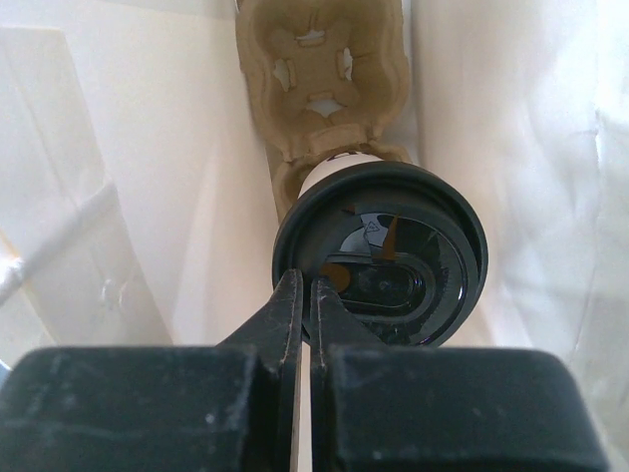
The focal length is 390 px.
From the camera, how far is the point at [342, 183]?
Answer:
Seen from the camera, the point at [342, 183] lies at a depth of 0.144 m.
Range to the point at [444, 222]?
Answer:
From the lens, the point at [444, 222] is about 0.141 m away.
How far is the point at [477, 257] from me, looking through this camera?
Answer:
The point at [477, 257] has a depth from the camera of 0.153 m.
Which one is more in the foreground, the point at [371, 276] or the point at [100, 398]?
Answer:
In the comparison between the point at [371, 276] and the point at [100, 398], the closer to the camera is the point at [100, 398].
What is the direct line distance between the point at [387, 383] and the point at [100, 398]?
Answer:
The direct distance between the point at [387, 383] and the point at [100, 398] works out to 0.024 m.
